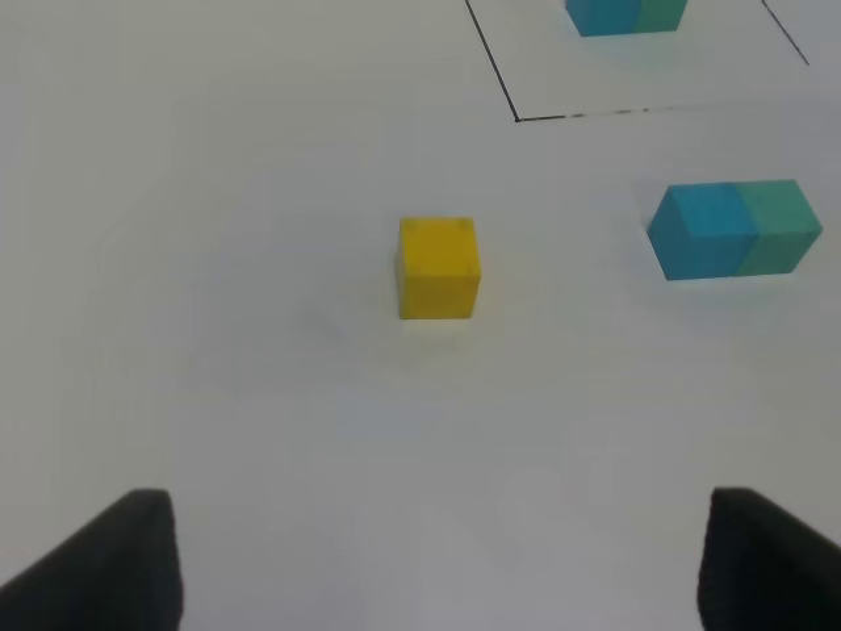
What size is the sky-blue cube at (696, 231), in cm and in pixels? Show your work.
True span ≈ 6.2 cm
Edge pixels: (648, 234), (756, 228)
Span in pixels = √((756 − 648)² + (234 − 228)²) = 108 px
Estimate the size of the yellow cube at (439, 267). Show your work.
True span ≈ 5.5 cm
Edge pixels: (439, 218), (439, 318)
Span in pixels = 318 − 218 = 100 px
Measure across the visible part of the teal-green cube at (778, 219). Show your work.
True span ≈ 5.4 cm
Edge pixels: (778, 180), (780, 272)
Span in pixels = √((780 − 778)² + (272 − 180)²) = 92 px
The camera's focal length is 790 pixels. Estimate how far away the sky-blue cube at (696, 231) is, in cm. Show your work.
Depth = focal length × true span / span in pixels = 790 × 6.2 / 108 = 45.4 cm
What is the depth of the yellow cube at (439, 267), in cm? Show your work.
Depth = focal length × true span / span in pixels = 790 × 5.5 / 100 = 43.5 cm
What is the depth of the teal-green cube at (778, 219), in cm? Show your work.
Depth = focal length × true span / span in pixels = 790 × 5.4 / 92 = 46.4 cm
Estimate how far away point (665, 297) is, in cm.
46.5
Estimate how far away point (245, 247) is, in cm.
46.5
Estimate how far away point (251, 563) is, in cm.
35.5
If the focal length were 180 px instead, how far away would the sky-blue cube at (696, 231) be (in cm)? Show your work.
Depth = focal length × true span / span in pixels = 180 × 6.2 / 108 = 10.3 cm
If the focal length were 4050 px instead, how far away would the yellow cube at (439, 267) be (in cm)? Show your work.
Depth = focal length × true span / span in pixels = 4050 × 5.5 / 100 = 222.8 cm
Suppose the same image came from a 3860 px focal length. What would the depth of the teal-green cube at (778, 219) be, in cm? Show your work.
Depth = focal length × true span / span in pixels = 3860 × 5.4 / 92 = 226.6 cm
